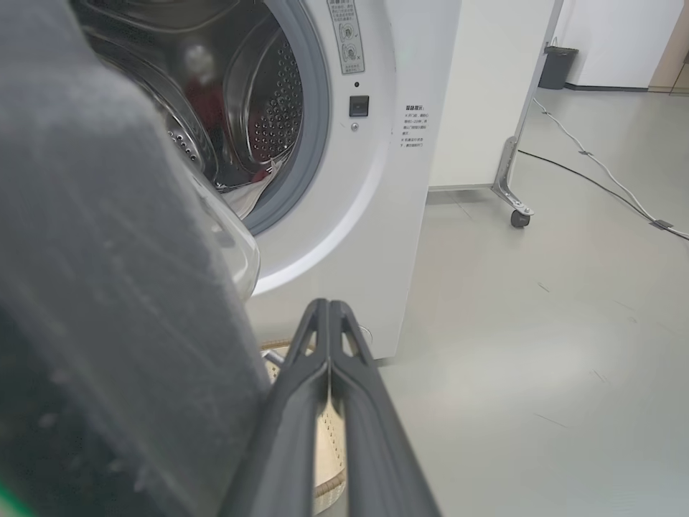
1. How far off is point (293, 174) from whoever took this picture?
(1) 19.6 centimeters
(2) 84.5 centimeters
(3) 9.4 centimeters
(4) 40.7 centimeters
(4) 40.7 centimeters
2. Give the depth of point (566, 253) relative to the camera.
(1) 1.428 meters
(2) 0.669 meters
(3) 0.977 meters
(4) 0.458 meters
(3) 0.977 meters
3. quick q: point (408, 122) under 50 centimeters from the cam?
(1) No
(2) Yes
(2) Yes
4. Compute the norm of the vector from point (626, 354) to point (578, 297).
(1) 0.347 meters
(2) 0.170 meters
(2) 0.170 meters
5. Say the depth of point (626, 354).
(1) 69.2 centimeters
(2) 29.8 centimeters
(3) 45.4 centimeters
(1) 69.2 centimeters
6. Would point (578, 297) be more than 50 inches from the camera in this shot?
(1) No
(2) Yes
(1) No
